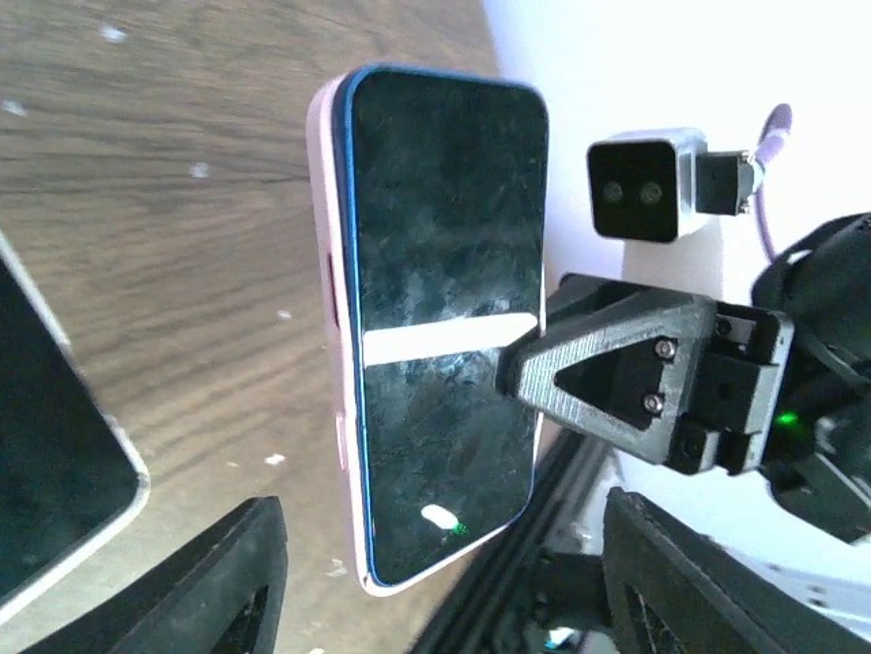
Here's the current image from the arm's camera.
### The white-rimmed phone at x=428, y=160: how long, in cm?
It's about 14.7 cm long.

### What's the depth of the pink phone case at x=319, y=121 in this frame, in cm?
Approximately 12.4 cm.

### What's the distance to the white-rimmed phone at x=428, y=160 from the camera position, in cm?
About 13.8 cm from the camera.

### How distant is the pink phone case at x=319, y=121 from the white-rimmed phone at x=428, y=160, in cm?
Roughly 2.9 cm in a straight line.

